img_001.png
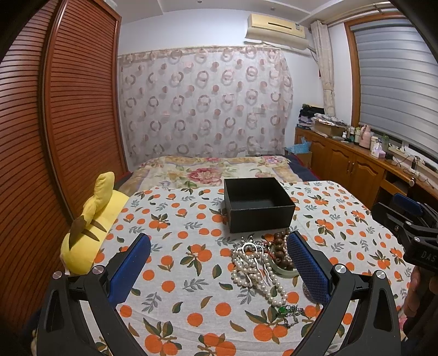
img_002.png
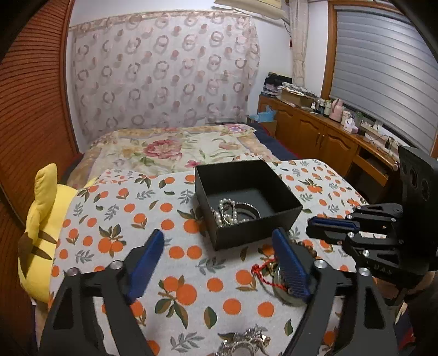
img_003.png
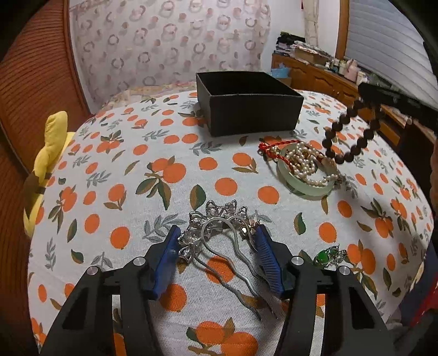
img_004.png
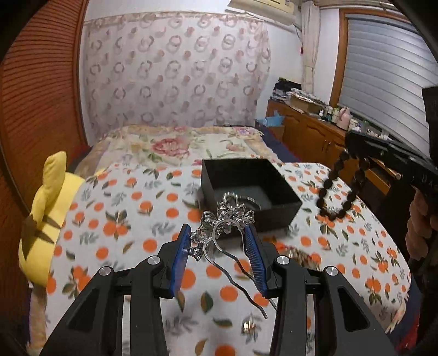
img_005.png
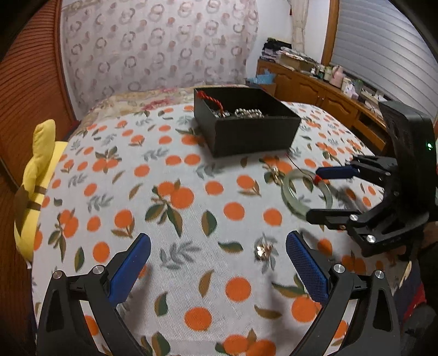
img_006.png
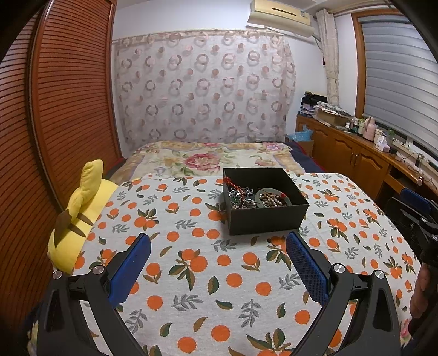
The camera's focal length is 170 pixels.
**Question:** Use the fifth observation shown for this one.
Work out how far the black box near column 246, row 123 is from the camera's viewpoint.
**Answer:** 18.5 centimetres, roughly.

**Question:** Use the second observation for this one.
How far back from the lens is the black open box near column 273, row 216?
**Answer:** I'd say 20.0 centimetres.

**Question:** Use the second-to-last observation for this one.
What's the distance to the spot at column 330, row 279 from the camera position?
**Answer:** Its depth is about 5.9 centimetres.

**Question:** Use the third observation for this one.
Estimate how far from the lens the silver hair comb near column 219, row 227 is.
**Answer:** Close to 13.0 centimetres.

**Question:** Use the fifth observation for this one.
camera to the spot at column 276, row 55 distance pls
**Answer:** Its depth is about 150.8 centimetres.

